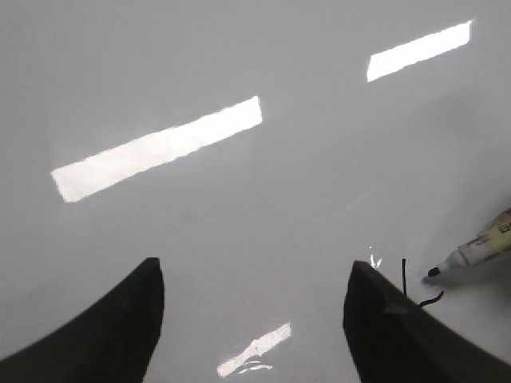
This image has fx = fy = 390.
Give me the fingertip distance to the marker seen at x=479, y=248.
21.1 cm away.
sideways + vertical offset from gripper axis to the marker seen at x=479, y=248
Move 15.1 cm right and 6.6 cm down.
